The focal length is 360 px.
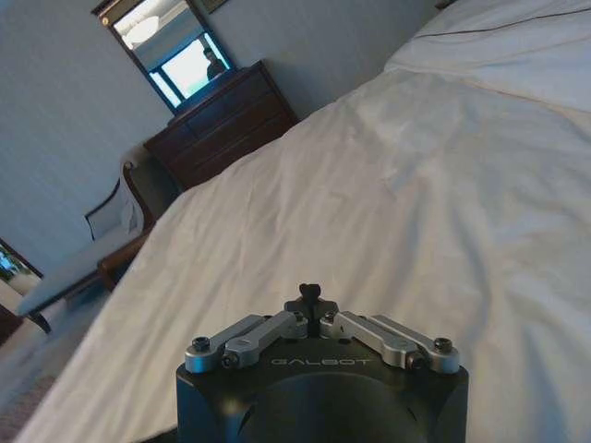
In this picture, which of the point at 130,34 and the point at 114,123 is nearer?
the point at 130,34

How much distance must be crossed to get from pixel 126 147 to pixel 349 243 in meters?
3.350

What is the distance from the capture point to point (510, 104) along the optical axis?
0.629m

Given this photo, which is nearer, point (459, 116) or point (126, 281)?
point (459, 116)

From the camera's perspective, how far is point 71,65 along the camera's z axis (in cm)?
305.7

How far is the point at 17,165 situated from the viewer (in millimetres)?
3423

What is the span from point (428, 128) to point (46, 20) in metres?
3.485

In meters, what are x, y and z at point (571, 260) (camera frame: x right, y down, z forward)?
(0.262, 0.034, 0.337)

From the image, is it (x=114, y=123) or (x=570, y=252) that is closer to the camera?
(x=570, y=252)

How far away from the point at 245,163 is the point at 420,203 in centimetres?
91.4

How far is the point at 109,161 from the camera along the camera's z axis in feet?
11.288

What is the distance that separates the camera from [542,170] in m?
0.455

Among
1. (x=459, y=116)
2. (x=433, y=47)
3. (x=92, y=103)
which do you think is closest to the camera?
(x=459, y=116)

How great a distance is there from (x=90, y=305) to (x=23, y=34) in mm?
2391

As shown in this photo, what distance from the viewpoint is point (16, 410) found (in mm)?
2498

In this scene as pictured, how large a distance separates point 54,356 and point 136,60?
99.56 inches

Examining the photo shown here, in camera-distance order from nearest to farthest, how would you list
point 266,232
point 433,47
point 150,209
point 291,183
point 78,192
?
1. point 266,232
2. point 291,183
3. point 433,47
4. point 150,209
5. point 78,192

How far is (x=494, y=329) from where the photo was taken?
0.337 meters

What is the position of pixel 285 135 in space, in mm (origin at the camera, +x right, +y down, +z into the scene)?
(-23, -347, 1400)

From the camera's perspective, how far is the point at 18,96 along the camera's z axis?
10.339 ft

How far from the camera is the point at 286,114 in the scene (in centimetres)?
286.3

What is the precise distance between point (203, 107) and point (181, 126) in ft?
0.798

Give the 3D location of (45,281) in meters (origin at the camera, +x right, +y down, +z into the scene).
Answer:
(-2.277, 0.519, 3.322)
